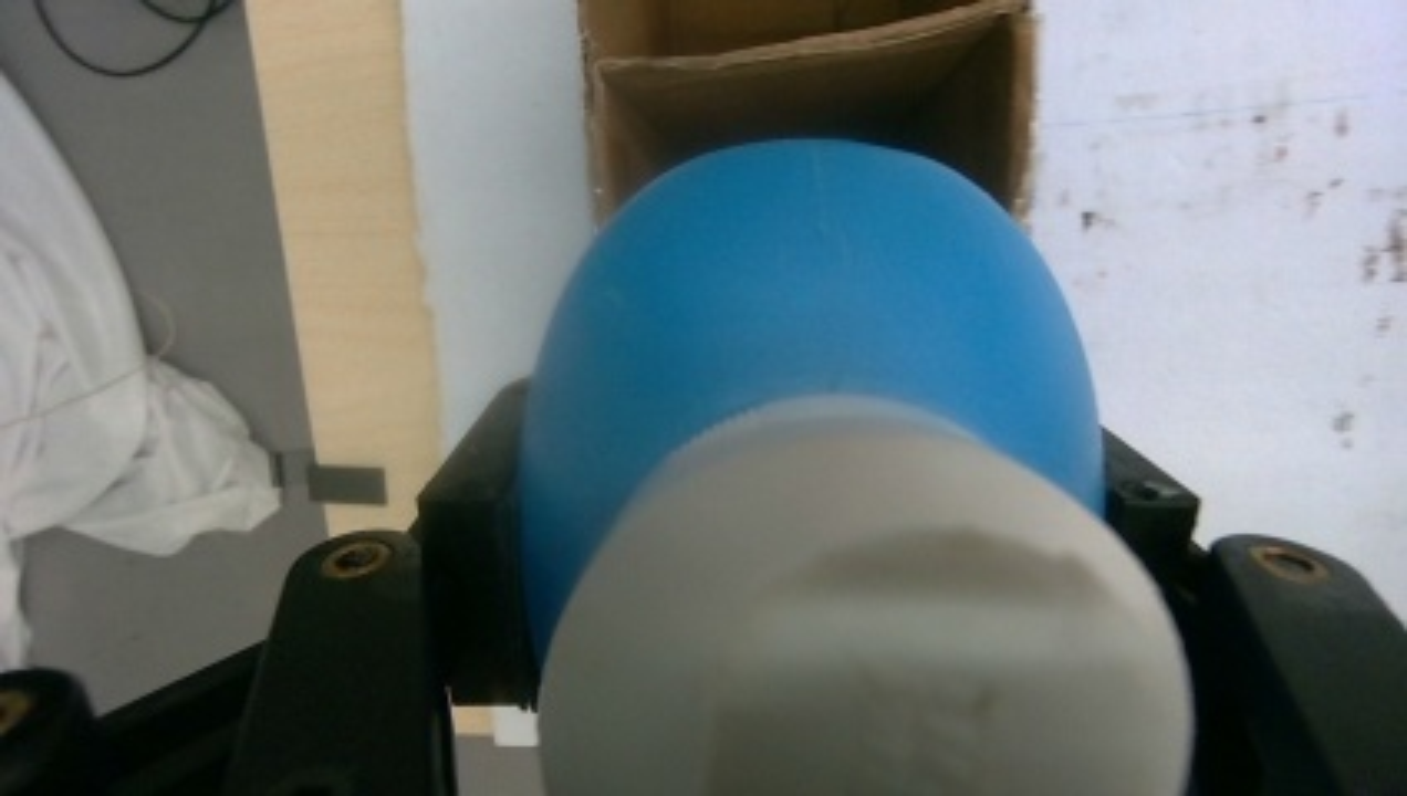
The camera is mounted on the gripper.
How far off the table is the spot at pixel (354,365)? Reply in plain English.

It's 0.0 cm up.

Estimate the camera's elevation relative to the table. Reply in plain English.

The camera is at 34.2 cm.

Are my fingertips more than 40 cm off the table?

No

